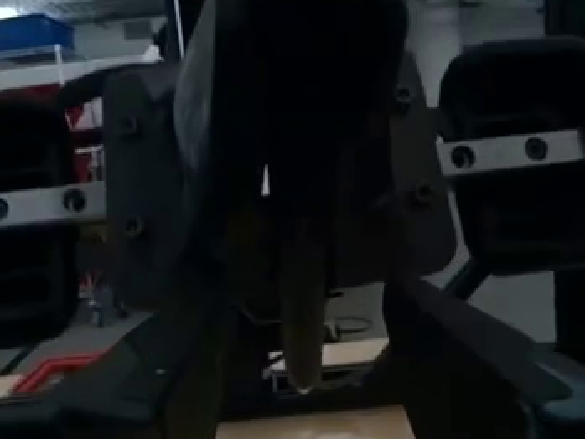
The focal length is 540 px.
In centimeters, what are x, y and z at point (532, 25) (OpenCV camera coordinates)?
(206.0, -167.6, 474.3)

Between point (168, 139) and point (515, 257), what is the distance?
95 millimetres

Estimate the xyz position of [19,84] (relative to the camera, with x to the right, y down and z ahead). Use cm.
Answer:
(-178.1, -87.8, 338.1)

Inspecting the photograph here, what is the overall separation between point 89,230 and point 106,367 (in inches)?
3.30

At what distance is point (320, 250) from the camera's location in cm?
10.8

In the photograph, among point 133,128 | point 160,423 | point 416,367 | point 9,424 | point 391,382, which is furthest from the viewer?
point 391,382

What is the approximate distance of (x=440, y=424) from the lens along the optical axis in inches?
3.37

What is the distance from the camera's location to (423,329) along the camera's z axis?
3.54 inches

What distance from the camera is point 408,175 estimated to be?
0.438 ft

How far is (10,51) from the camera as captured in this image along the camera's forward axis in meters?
3.275

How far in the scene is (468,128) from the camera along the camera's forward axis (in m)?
0.158

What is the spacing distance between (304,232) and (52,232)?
0.254 ft

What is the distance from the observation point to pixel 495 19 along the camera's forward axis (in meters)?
4.733

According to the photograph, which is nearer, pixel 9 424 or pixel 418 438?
pixel 9 424

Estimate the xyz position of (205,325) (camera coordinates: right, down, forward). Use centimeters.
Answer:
(-1.3, 1.6, 7.9)

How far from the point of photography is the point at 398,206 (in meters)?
0.129

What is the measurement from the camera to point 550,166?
151 mm

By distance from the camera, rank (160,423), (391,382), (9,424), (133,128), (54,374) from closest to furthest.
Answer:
(9,424), (160,423), (133,128), (391,382), (54,374)

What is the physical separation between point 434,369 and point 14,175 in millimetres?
125

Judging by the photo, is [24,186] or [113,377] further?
[24,186]

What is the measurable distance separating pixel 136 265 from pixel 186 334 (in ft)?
0.179

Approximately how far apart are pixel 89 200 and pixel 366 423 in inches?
19.07

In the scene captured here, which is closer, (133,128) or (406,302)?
(406,302)
